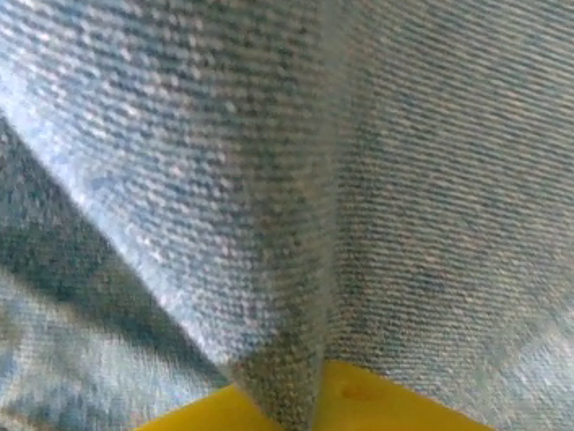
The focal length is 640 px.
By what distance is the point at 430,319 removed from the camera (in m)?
0.115

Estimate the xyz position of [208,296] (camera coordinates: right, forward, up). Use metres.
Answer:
(-0.009, 0.073, -0.009)

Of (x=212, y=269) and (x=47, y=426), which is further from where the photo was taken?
(x=47, y=426)

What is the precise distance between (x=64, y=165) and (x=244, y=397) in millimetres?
36

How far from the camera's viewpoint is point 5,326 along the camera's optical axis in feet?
0.351

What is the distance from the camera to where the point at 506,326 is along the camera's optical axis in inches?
4.68

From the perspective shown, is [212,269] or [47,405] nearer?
[212,269]

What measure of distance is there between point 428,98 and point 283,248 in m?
0.047

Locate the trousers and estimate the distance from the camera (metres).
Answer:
[496, 98], 0.108 metres

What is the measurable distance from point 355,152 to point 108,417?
64 millimetres

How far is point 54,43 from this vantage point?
0.196ft

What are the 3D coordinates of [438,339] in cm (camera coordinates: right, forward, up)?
(2.7, 11.7, -2.2)

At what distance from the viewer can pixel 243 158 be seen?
6.6 cm

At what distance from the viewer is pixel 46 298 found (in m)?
0.108

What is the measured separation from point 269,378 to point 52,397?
0.054 m

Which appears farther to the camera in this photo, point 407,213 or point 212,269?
point 407,213

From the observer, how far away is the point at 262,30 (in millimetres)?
63

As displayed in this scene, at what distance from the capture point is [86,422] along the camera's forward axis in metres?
0.114
